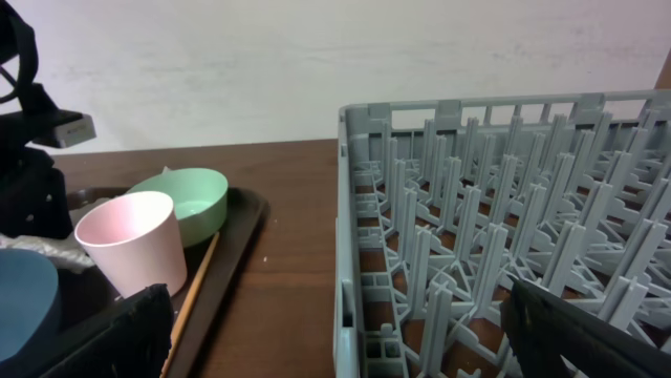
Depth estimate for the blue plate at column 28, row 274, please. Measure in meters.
0.296
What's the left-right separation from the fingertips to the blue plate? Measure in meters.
left by 0.268
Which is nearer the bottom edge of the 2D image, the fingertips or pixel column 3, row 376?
pixel column 3, row 376
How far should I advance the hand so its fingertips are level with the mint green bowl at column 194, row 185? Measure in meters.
0.323
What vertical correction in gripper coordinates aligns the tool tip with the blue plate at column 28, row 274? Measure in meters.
down by 0.121
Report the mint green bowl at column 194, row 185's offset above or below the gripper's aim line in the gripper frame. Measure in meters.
down by 0.107
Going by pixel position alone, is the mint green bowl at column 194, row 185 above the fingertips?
yes
